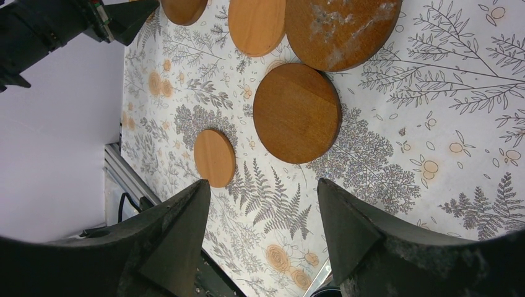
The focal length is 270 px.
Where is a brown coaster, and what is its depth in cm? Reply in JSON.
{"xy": [296, 101], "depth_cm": 28.5}
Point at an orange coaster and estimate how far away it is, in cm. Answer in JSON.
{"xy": [213, 154], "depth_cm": 39.8}
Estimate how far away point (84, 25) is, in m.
0.334
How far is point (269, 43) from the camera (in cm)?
29.7
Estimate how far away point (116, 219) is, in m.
0.749
